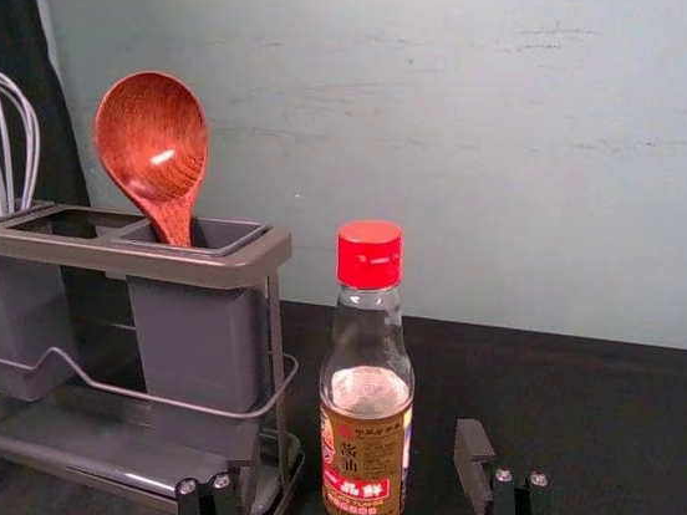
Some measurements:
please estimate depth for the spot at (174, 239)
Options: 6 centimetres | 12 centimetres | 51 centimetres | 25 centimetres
25 centimetres
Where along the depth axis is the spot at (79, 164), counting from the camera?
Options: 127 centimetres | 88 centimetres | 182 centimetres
88 centimetres
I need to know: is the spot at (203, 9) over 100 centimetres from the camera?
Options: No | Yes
No
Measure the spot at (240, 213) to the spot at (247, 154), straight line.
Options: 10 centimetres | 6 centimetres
10 centimetres
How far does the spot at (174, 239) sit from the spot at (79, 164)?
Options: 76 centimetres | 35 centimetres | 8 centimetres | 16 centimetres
76 centimetres
